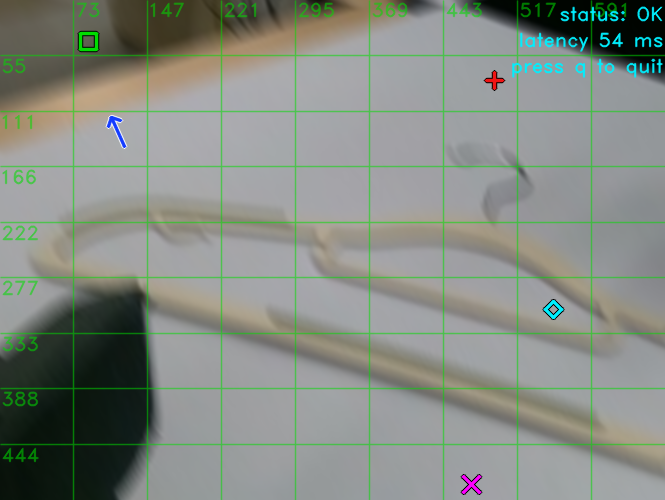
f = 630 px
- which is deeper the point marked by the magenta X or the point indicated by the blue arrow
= point indicated by the blue arrow
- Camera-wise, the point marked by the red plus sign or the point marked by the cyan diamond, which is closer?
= point marked by the cyan diamond
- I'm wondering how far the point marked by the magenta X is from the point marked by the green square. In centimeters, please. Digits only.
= 212.4
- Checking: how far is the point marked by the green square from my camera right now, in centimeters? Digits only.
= 204.5
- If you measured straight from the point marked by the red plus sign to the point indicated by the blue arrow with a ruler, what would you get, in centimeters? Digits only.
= 29.2
